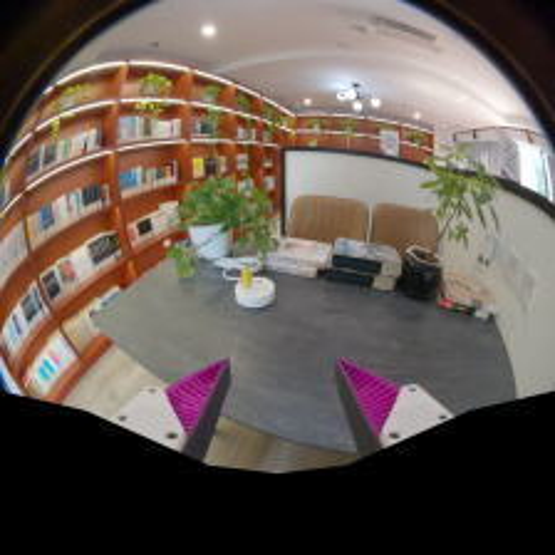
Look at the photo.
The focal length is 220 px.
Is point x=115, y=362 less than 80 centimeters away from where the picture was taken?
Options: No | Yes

No

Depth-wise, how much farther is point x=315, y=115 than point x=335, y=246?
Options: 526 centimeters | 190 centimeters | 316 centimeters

316 centimeters

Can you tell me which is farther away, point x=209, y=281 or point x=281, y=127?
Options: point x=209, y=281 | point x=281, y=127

point x=281, y=127

